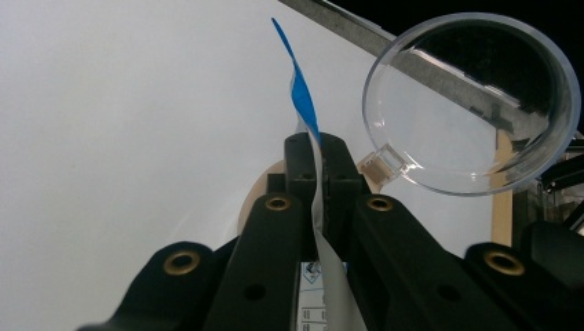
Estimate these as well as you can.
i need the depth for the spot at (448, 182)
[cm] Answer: 14.2 cm from the camera.
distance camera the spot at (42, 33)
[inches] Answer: The spot at (42, 33) sits about 9.7 in away.
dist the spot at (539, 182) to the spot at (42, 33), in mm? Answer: Roughly 1713 mm.
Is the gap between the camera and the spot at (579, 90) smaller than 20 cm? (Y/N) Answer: Y
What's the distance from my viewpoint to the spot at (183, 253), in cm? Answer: About 6.4 cm.
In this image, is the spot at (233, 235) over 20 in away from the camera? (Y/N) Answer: N
